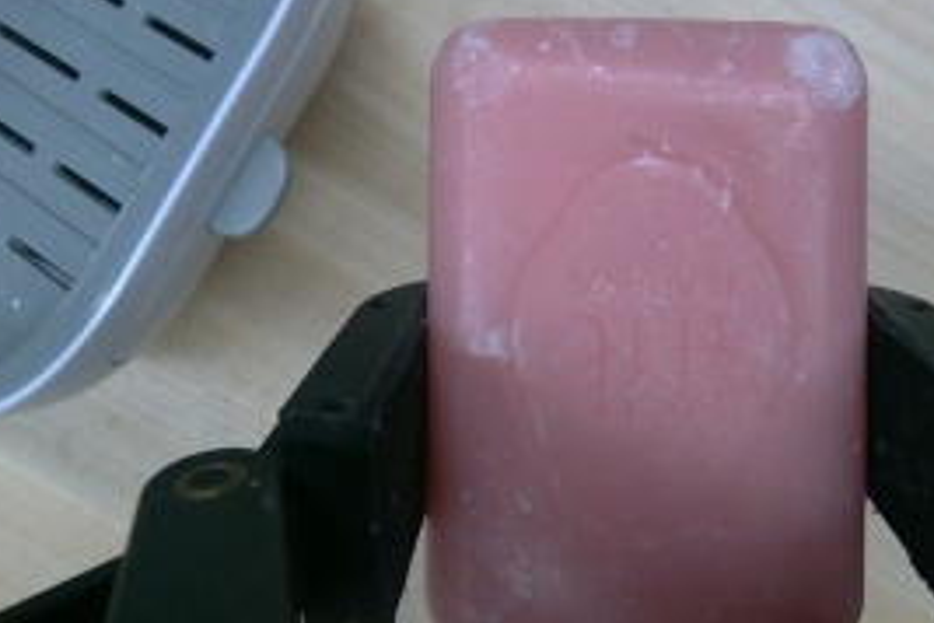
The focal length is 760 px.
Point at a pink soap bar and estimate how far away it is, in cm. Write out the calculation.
Location: (648, 208)
Endpoints: (430, 338), (860, 343)
Apparent size = sqrt((860 - 430)^2 + (343 - 338)^2) = 430 px
Actual size ≈ 4.8 cm
Depth = focal length * actual size / apparent size = 760 * 4.8 / 430 = 8.5 cm
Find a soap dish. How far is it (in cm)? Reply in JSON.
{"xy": [92, 19], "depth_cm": 14.8}
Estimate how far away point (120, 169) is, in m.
0.141
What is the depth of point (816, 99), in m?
0.079
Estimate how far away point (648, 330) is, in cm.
7.9
